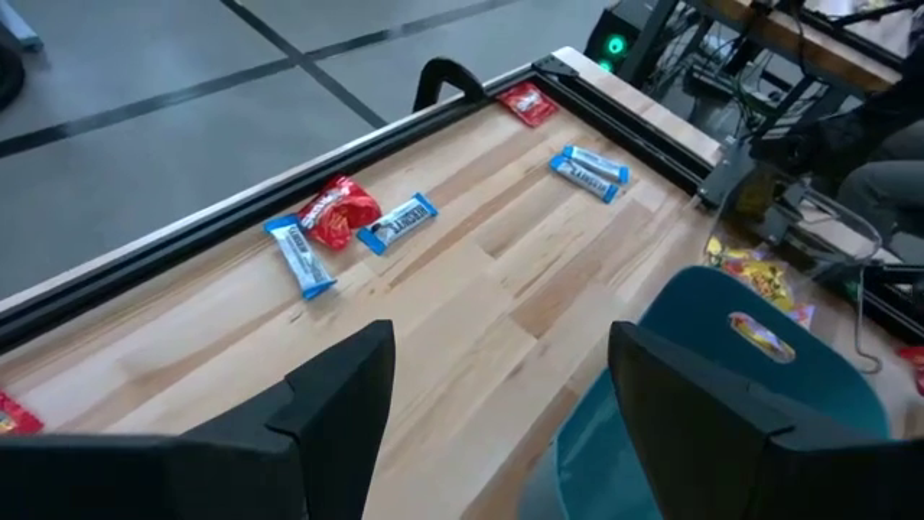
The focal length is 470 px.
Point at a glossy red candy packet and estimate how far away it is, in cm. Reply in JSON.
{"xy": [341, 210], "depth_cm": 47.2}
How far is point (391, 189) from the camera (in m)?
0.536
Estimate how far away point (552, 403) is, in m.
0.425
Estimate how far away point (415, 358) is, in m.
0.418
